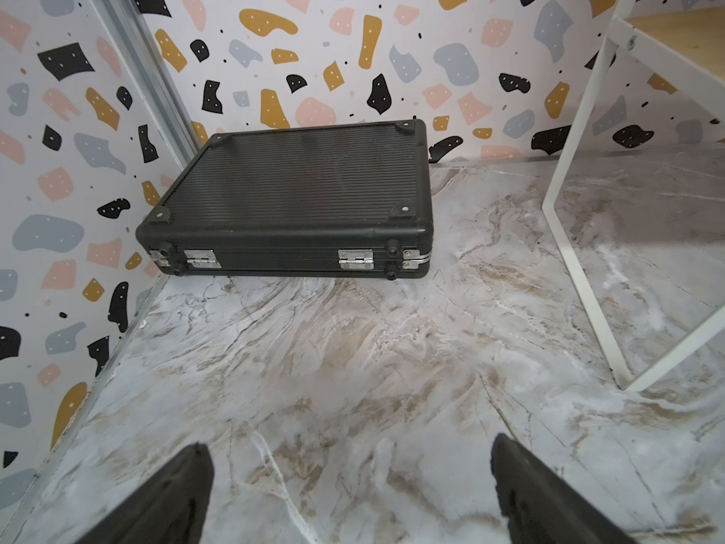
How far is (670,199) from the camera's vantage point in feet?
1.16

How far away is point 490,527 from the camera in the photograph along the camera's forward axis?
7.11 inches

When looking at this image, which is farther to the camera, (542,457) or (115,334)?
(115,334)

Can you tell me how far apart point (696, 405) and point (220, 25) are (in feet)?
1.81

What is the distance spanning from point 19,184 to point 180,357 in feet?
0.72

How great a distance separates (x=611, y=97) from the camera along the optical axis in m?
0.40

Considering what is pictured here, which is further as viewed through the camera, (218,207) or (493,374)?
(218,207)

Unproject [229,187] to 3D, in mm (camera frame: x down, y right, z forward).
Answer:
(-87, -148, 339)

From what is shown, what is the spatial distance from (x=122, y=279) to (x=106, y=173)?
119 mm

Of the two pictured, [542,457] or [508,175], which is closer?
[542,457]

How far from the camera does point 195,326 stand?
0.970 feet

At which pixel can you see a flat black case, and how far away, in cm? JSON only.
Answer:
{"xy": [299, 188], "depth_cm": 32.3}

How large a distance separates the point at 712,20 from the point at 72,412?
0.61 metres

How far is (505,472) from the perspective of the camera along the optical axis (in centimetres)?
8.6

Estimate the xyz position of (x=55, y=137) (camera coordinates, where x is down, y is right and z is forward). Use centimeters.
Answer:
(-13.0, -31.8, 31.1)

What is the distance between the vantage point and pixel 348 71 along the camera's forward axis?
39.6 cm

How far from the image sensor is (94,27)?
34.9cm

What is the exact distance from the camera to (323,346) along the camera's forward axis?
0.27 meters
